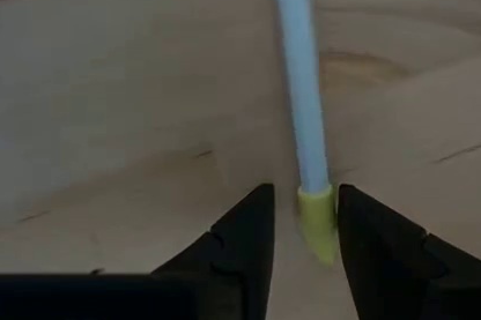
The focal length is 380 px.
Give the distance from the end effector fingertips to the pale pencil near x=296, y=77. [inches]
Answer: 1.4
